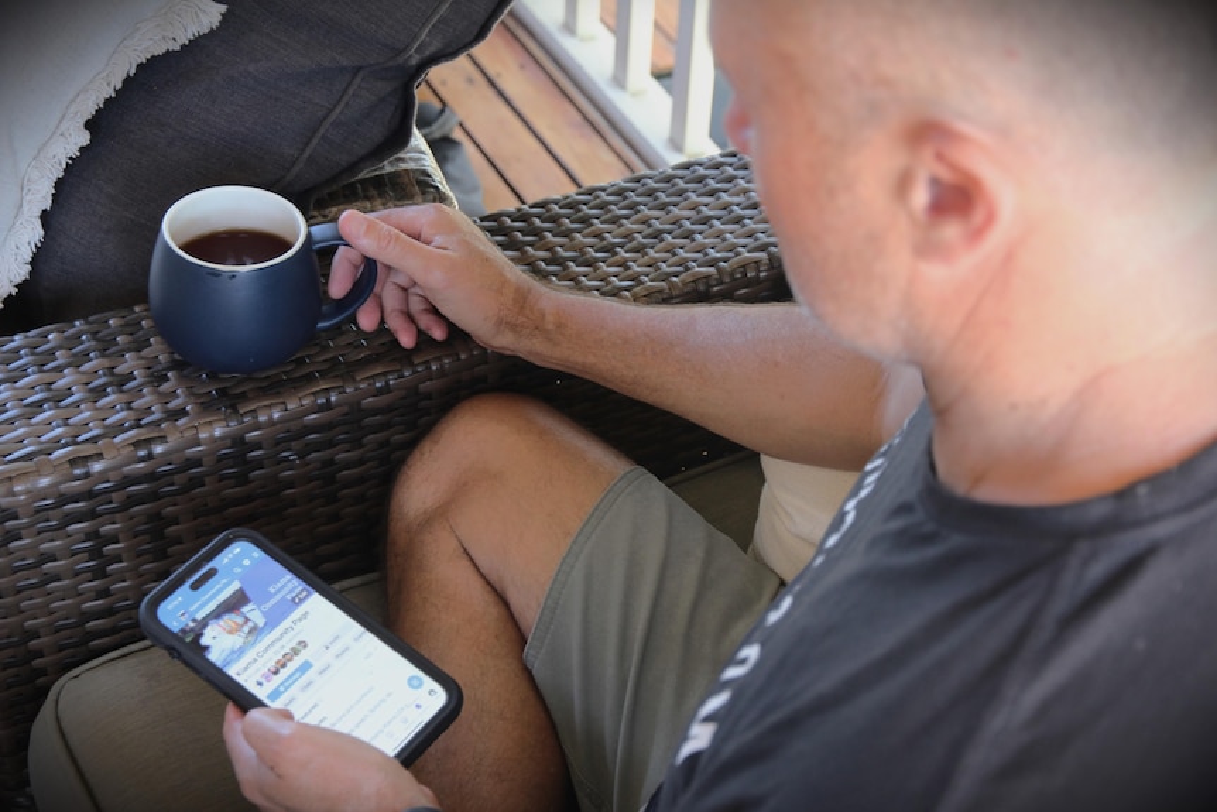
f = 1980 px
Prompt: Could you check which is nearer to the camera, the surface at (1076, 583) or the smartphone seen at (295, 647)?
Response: surface at (1076, 583)

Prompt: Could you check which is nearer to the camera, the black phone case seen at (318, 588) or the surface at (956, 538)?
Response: surface at (956, 538)

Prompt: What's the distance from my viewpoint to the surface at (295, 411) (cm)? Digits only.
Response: 97.3

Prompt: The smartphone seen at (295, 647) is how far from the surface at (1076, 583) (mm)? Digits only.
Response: 391

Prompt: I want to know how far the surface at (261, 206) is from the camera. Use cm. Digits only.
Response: 97.6

